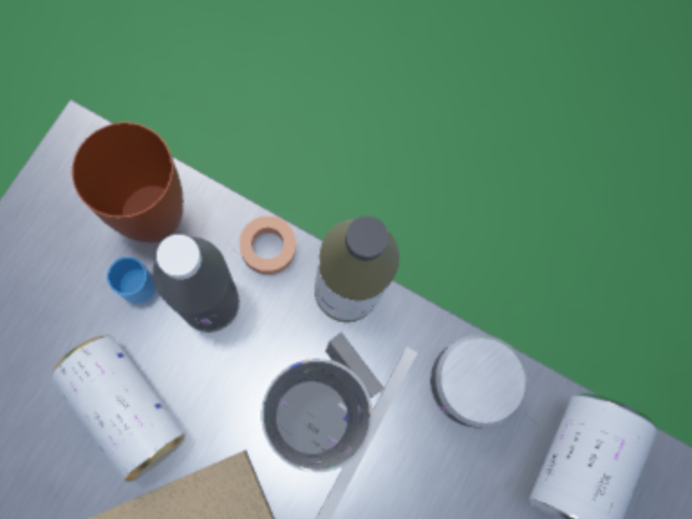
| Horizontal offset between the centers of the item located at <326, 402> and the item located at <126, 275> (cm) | 21.5 |
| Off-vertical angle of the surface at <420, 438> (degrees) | 90 |
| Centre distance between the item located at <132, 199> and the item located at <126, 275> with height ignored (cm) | 7.5 |
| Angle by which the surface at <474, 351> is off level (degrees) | 0 |
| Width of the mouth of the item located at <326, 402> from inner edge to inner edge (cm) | 8.1 |
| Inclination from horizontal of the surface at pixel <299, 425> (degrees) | 0 |
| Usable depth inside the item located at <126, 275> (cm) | 4.3 |
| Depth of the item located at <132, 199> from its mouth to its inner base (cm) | 11.8 |
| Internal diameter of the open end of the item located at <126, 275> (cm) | 3.3 |
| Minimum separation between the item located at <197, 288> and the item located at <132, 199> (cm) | 3.6 |
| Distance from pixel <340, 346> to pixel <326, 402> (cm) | 8.8 |
